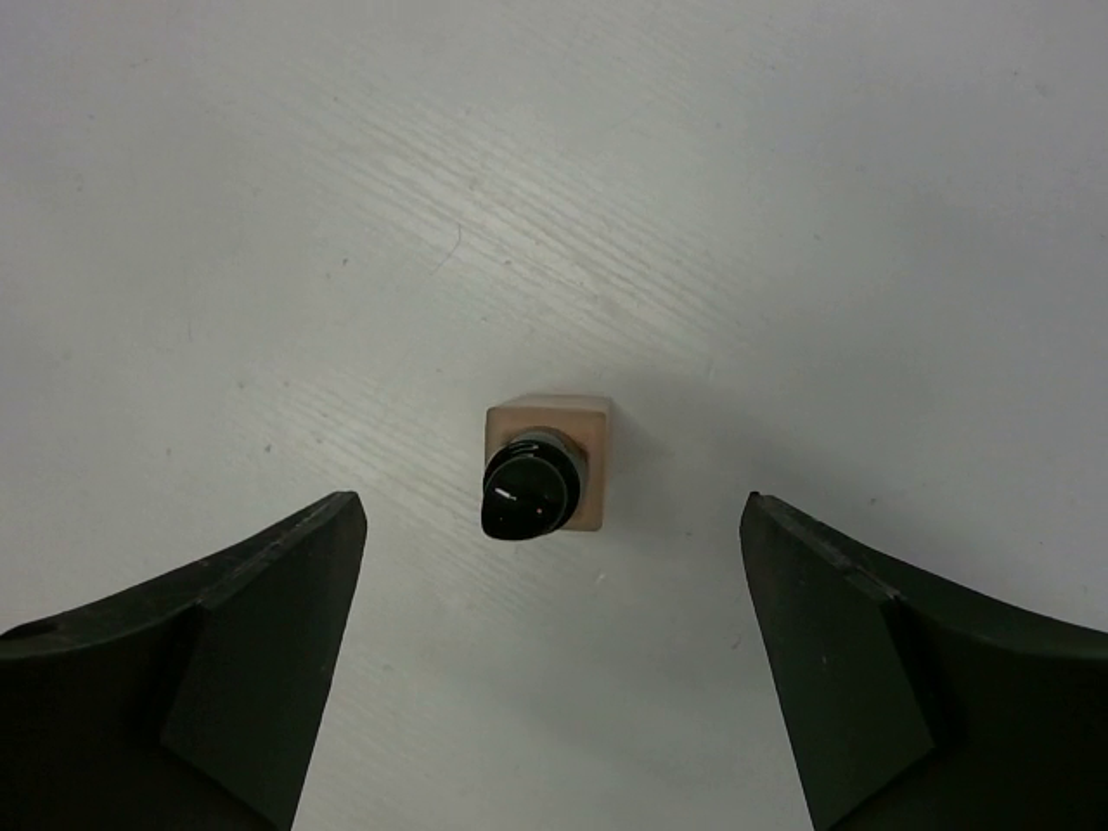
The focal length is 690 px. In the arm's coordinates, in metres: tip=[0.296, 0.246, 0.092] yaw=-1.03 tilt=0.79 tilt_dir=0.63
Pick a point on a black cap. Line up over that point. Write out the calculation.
Black cap: at (547, 468)
Going straight down, the gripper lands at: (548, 508)
Error right in the image ≈ 0.000 m
Error up in the image ≈ 0.009 m
Image right, in the arm's axes = (cos(yaw), sin(yaw)) = (cos(-1.03), sin(-1.03)) = (0.515, -0.857)
Image up, in the arm's axes = (-sin(yaw), cos(yaw)) = (0.857, 0.515)
Move = error right × image right + error up × image up = 0.000 × (0.515, -0.857) + 0.009 × (0.857, 0.515) = (0.008, 0.005) m
Target = tip + move = (0.296, 0.246) + (0.008, 0.005) = (0.304, 0.251) m
Distance to move = √(0.008² + 0.005²) = 0.009 m
Lined up already (within 0.02 m)? 0.009 < 0.02, so yes
